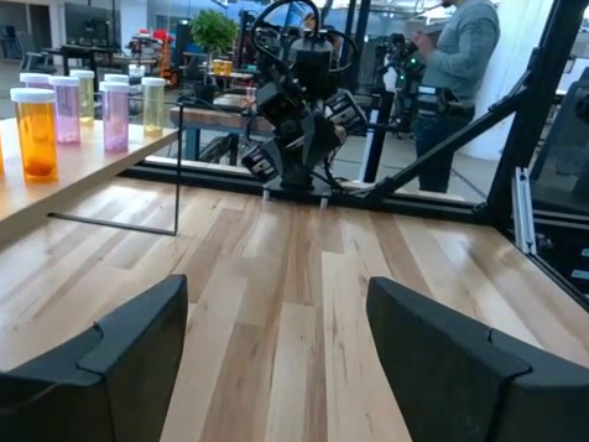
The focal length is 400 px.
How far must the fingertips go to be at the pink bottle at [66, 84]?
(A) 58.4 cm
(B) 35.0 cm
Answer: B
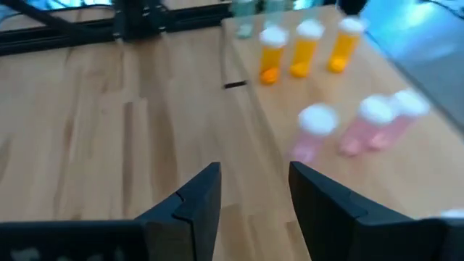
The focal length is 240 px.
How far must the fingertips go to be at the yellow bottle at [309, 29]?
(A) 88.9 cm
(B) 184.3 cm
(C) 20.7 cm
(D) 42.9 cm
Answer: C
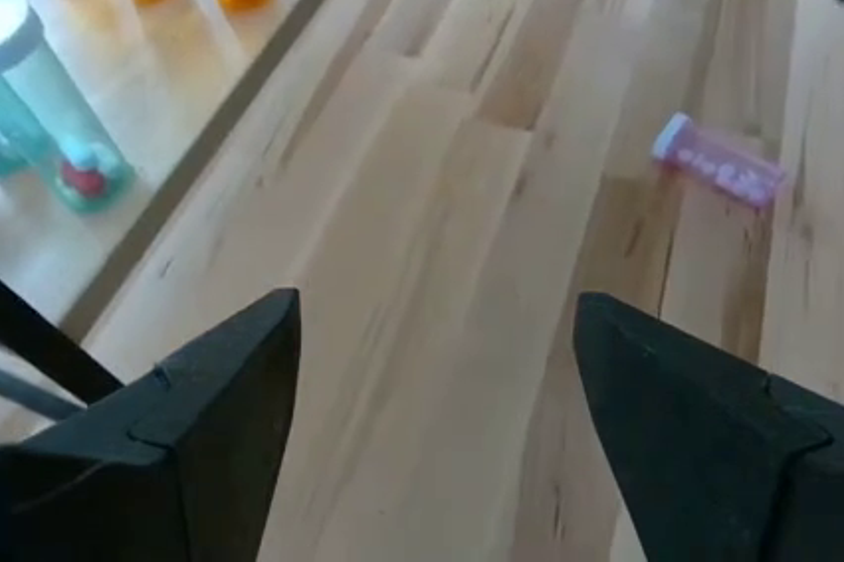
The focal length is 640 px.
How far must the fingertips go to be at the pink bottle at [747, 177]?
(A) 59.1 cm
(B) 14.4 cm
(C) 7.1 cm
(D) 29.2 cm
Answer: D
